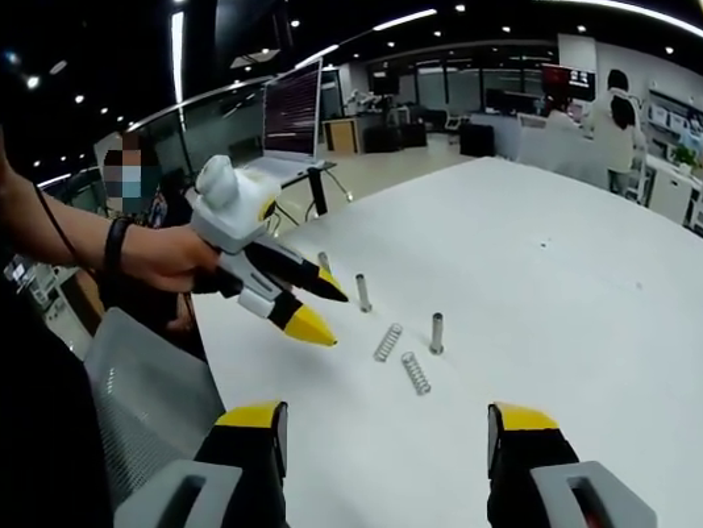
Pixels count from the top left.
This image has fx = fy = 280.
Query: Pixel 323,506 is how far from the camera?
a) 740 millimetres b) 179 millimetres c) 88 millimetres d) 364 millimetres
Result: b)
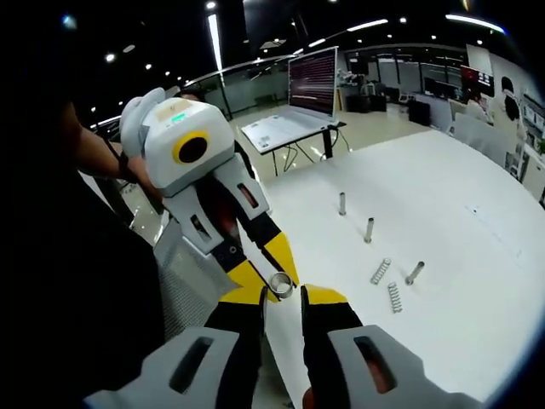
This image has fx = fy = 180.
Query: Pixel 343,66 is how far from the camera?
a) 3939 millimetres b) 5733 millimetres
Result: a)
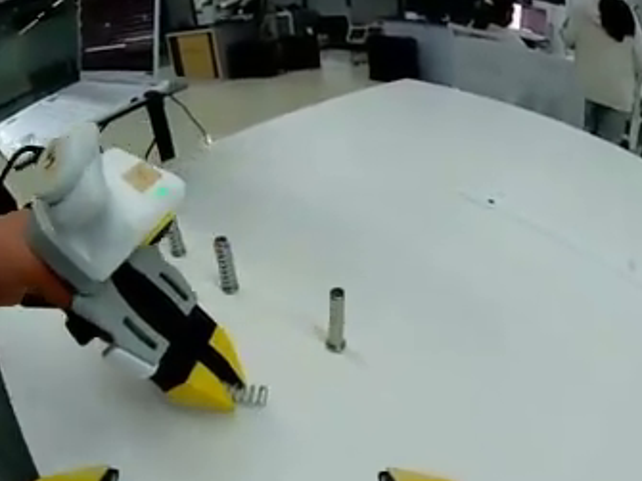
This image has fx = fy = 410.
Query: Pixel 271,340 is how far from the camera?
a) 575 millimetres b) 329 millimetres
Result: b)
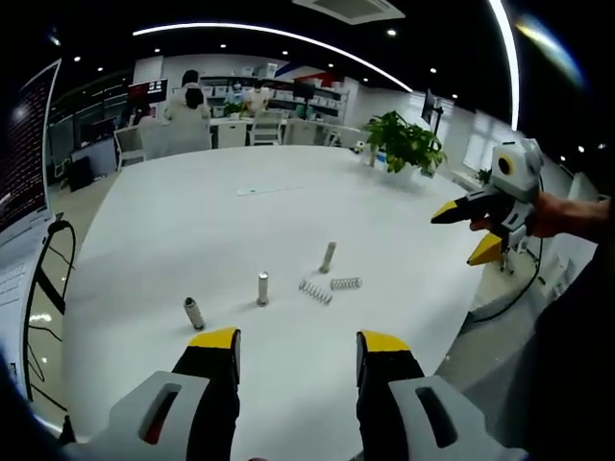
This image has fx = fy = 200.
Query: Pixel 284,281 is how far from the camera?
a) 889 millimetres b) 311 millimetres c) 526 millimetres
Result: b)
